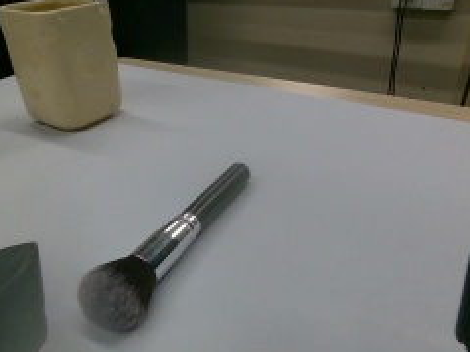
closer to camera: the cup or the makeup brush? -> The makeup brush.
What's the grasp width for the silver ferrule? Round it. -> 2 centimeters.
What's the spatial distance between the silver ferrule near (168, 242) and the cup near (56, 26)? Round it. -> 25 centimeters.
